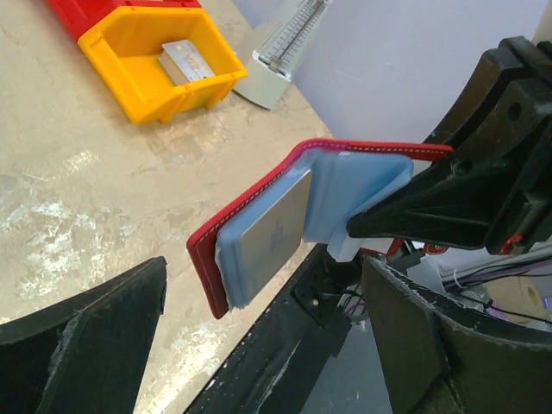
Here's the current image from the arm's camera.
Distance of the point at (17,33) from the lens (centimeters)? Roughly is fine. 38cm
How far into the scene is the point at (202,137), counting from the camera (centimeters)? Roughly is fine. 49cm
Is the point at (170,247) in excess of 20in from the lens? no
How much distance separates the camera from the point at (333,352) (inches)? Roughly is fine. 19in
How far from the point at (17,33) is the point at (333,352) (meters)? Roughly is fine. 0.56m
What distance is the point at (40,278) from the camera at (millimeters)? 302mm
